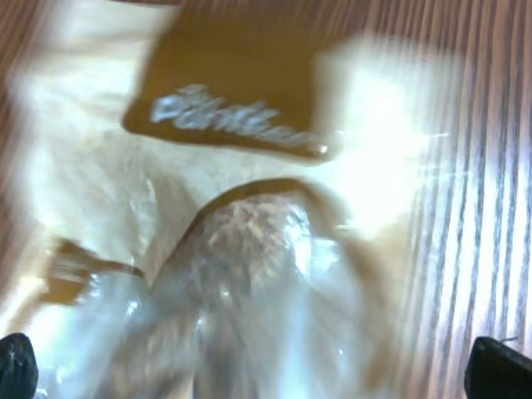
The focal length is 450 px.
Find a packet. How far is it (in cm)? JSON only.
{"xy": [214, 167], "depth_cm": 18.4}
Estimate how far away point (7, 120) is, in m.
0.17
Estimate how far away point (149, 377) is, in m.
0.16
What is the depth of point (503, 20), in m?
0.24
